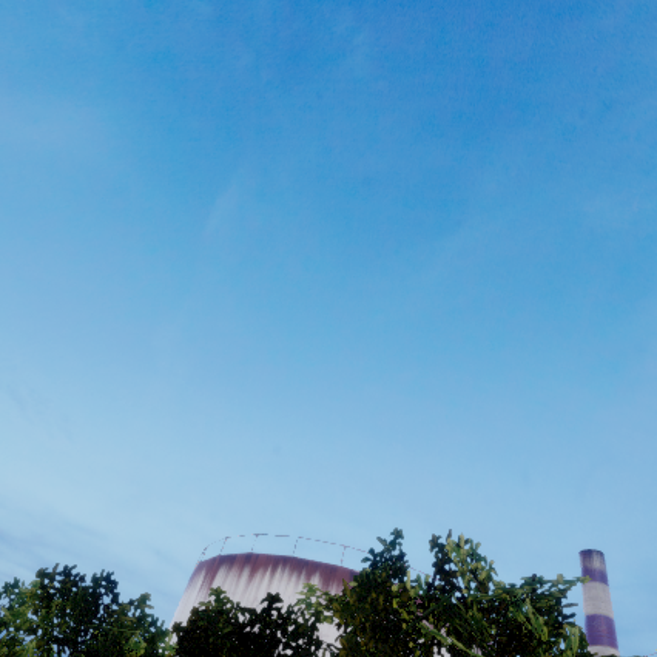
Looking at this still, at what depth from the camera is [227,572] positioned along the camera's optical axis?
236 feet

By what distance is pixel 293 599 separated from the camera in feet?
212

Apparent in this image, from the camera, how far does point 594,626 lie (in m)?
56.0

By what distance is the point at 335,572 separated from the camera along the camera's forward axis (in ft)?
219

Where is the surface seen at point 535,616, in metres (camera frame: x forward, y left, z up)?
(7.81, -3.49, -4.93)

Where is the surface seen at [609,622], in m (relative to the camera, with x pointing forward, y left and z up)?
(56.02, -33.98, -36.14)

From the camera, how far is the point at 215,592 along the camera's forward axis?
8612mm

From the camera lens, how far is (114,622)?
1323 cm

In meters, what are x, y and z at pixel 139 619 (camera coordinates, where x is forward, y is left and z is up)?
(13.54, 5.50, -8.62)

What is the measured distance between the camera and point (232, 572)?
71457 mm

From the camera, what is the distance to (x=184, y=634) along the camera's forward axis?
32.7 feet

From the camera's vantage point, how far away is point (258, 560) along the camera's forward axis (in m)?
70.7
